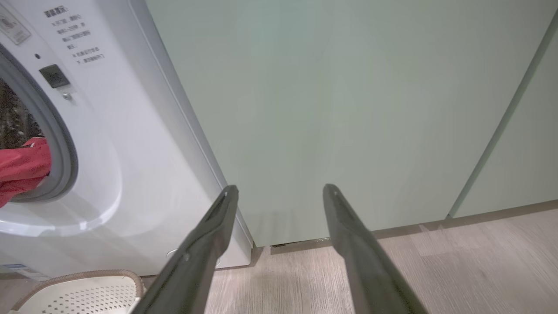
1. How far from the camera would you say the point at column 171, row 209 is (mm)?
366 mm
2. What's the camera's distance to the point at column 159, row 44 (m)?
0.219 m
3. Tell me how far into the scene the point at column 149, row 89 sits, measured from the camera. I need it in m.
0.232 m
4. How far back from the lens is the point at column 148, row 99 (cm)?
23.6 cm
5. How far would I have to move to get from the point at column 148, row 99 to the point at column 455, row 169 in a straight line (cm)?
48.6 cm
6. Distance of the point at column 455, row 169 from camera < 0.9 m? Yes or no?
yes
